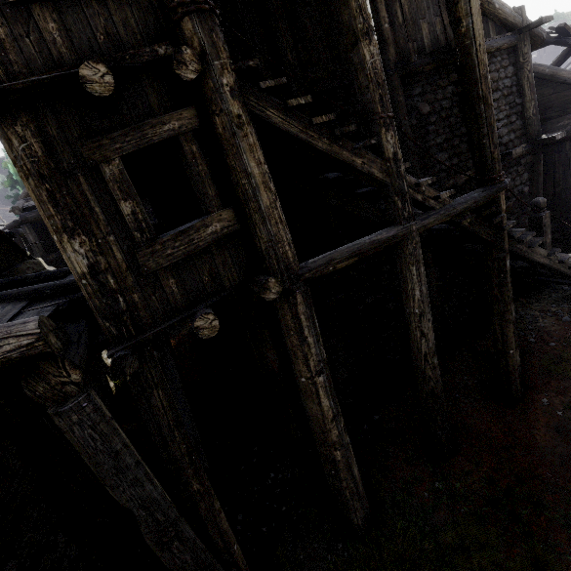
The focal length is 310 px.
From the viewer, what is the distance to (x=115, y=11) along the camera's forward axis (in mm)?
3475

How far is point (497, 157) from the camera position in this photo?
19.2 feet

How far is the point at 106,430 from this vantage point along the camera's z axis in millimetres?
3479

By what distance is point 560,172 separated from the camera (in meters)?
11.7

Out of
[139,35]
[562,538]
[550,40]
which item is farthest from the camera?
[550,40]

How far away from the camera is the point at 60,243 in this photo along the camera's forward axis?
3.44m

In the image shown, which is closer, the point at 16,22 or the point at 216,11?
the point at 16,22

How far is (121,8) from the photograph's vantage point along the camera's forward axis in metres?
3.49

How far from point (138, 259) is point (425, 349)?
199 inches

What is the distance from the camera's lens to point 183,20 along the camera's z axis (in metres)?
3.55

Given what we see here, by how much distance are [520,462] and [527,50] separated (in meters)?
10.5

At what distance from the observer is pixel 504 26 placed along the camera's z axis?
8.53 meters

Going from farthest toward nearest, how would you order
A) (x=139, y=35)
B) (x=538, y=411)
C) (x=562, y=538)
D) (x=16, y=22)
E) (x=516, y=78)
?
(x=516, y=78), (x=538, y=411), (x=562, y=538), (x=139, y=35), (x=16, y=22)

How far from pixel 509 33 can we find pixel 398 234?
794 cm

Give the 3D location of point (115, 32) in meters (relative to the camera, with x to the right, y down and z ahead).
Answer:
(-1.85, -2.75, 3.49)

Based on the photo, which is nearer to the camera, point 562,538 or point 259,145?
point 259,145

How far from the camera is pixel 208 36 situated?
11.9 feet

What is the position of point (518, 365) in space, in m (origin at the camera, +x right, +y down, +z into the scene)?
(5.33, 1.84, 7.09)

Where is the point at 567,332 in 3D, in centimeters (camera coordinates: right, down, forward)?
(814, 137, 897)

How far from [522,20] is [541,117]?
4.73 metres

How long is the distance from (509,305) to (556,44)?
1088 cm

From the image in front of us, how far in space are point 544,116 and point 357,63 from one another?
11.6m

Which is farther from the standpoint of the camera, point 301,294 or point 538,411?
point 538,411
